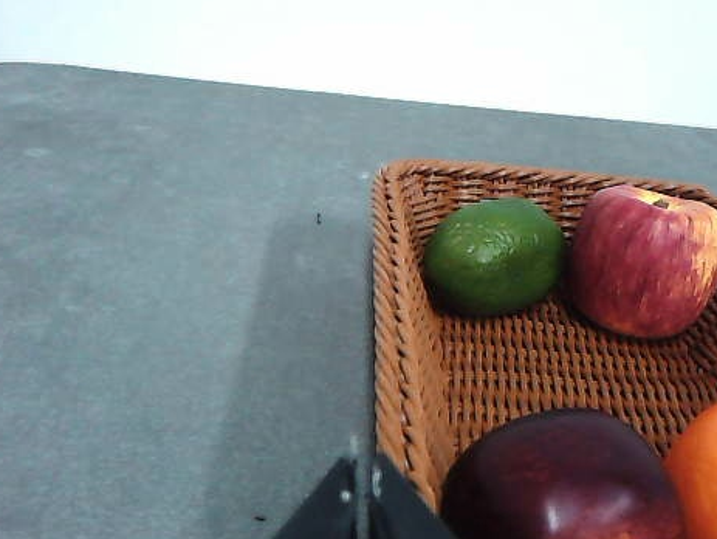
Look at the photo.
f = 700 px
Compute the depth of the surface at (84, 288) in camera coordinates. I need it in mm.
377 mm
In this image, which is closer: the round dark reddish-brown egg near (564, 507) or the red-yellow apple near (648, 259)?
the round dark reddish-brown egg
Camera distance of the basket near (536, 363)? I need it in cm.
33.4 cm
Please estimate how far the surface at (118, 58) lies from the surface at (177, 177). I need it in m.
0.271 m
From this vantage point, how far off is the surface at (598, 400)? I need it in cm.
31.5 cm
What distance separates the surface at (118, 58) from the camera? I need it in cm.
71.8 cm
